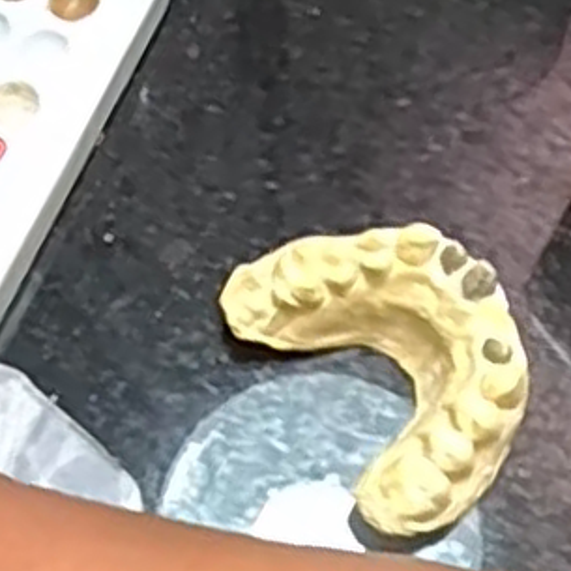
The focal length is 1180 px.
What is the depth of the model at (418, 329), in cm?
20.8
